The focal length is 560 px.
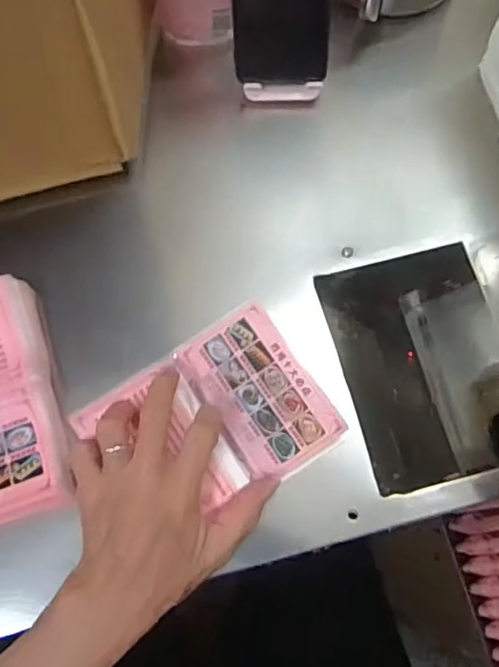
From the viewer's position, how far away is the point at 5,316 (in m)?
0.403

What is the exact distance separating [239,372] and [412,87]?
0.299 metres

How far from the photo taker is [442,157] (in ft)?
1.570

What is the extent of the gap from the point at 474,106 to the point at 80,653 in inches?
19.89

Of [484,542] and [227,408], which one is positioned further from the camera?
[484,542]

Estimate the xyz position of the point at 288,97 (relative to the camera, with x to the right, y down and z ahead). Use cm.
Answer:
(3.4, -20.3, 48.9)

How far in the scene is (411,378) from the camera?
547mm

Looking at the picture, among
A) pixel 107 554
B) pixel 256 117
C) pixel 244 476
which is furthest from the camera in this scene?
pixel 256 117

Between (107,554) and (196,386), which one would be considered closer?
(107,554)

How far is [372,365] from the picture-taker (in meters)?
0.499

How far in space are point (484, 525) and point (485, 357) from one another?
16.3cm

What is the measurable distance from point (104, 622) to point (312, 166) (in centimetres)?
38.6

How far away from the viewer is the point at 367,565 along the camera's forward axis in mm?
559

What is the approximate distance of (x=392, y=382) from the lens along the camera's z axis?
515 millimetres

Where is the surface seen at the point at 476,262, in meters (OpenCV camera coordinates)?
(0.180, -0.056, 0.444)

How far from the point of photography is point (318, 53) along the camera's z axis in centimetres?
46.1

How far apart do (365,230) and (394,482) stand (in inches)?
8.36

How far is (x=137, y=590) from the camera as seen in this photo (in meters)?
0.332

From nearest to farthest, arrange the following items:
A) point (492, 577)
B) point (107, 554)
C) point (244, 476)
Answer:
point (107, 554)
point (244, 476)
point (492, 577)

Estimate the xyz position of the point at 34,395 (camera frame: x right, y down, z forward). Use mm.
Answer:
(-147, 43, 384)

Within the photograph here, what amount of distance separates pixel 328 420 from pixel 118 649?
0.643 ft

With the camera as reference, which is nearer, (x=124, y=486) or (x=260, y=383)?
(x=124, y=486)

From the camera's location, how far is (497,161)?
0.466 meters
